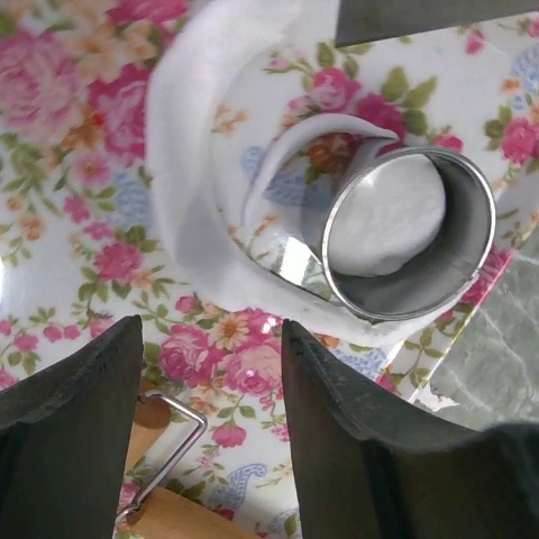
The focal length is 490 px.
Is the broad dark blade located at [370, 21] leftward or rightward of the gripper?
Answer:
right
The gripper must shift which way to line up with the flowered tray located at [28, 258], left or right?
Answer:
left
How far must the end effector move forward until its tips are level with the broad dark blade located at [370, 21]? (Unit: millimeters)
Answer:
37
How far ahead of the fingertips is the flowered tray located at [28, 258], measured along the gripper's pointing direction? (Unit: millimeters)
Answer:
38
